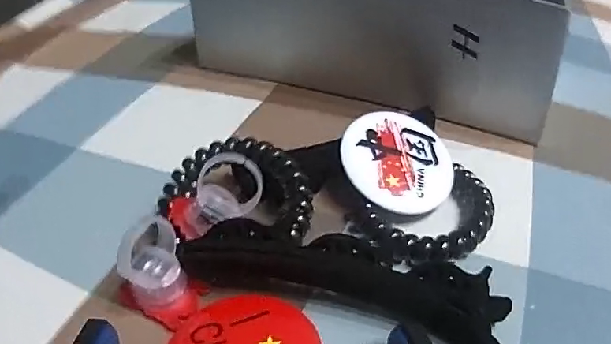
**Question:** To fill a windowsill from end to end, which would you need a smaller number of, the white badge or the silver box at <402, 21>?
**Answer:** The silver box.

**Question:** If the length of the white badge is found by multiplying the length of the silver box at <402, 21> by some factor, would a factor bigger than 1 be wrong?
**Answer:** Yes.

